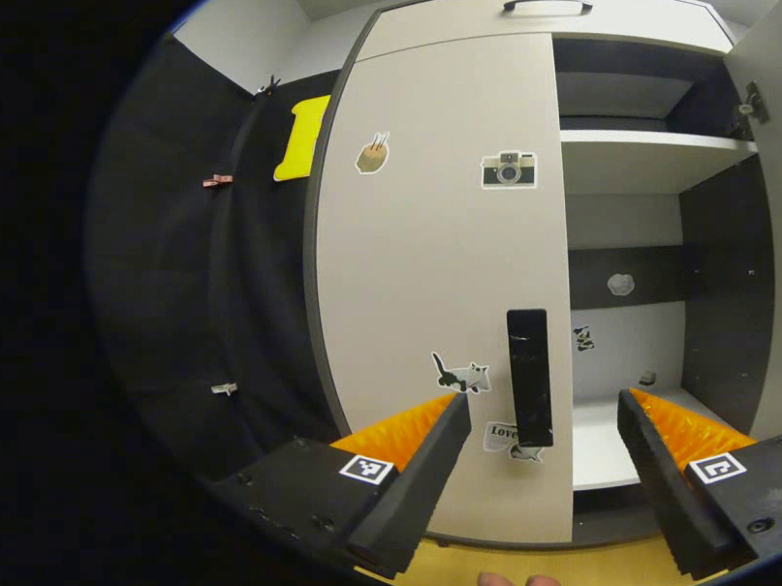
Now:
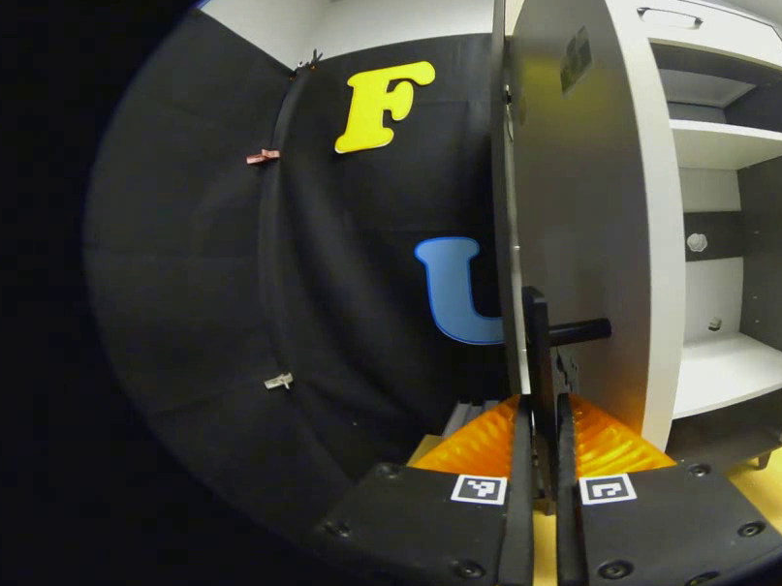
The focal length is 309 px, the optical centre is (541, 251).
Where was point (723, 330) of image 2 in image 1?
[658, 385]
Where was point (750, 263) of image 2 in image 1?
[692, 309]
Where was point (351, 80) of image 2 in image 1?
[295, 108]
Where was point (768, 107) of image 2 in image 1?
[708, 108]
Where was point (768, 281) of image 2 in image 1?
[708, 331]
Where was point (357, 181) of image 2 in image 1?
[291, 208]
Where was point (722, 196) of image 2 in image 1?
[660, 227]
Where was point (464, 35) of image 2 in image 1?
hidden
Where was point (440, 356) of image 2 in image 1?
hidden
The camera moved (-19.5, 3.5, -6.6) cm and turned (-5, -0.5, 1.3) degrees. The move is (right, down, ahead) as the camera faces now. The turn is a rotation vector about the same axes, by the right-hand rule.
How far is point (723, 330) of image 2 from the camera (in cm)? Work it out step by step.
Same point in image 1: (658, 385)
Lens distortion: too large to triangulate
Depth by eye ≈ 65.5 cm
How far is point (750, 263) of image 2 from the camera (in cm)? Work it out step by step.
Same point in image 1: (692, 309)
Lens distortion: too large to triangulate
Depth by eye ≈ 60.8 cm
